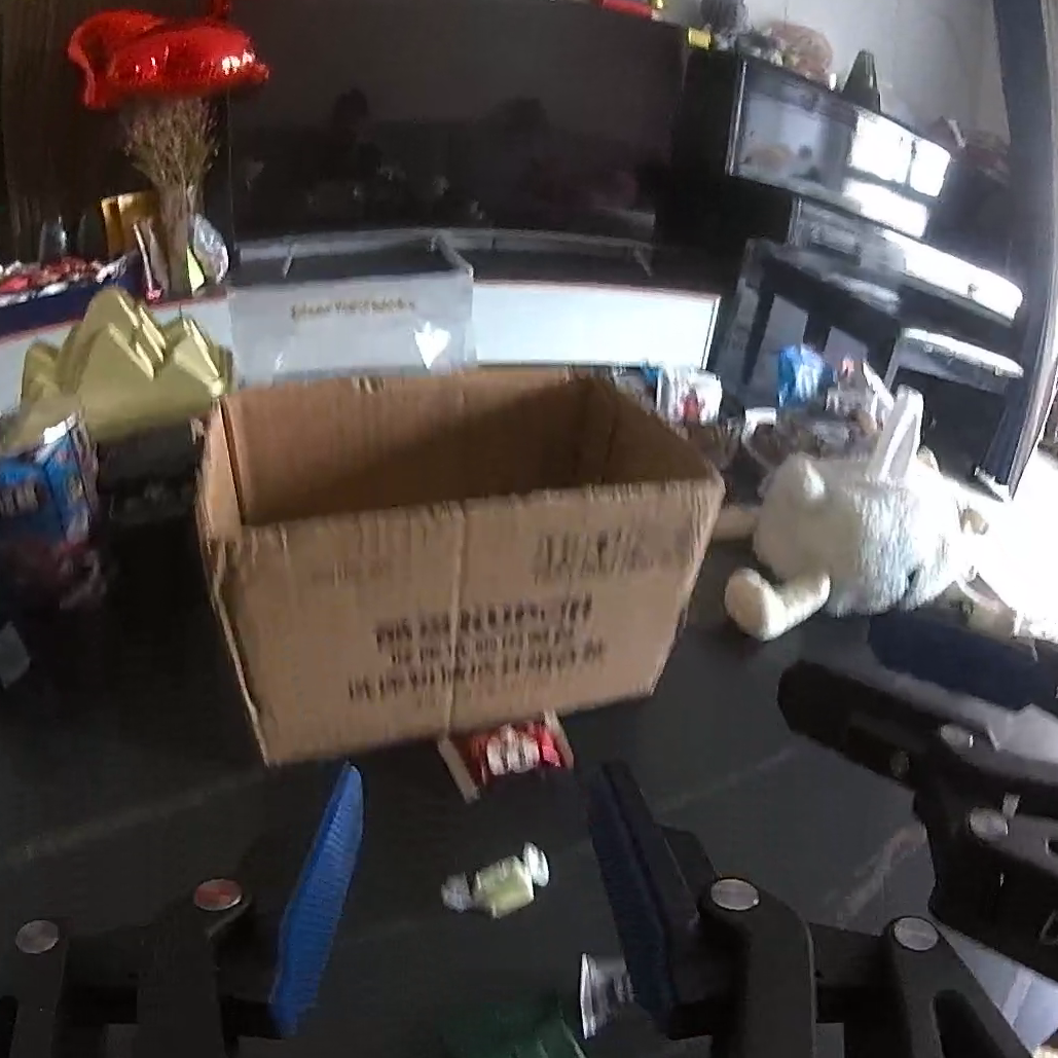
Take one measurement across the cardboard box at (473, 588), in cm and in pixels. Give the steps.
Physical size ≈ 20.6 cm
Opposite edges: (436, 373), (497, 725)
Size in pixels = √((497 - 436)² + (725 - 373)²) = 357 px
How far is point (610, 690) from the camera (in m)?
0.359
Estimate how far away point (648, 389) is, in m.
0.559
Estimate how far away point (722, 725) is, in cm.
36.5
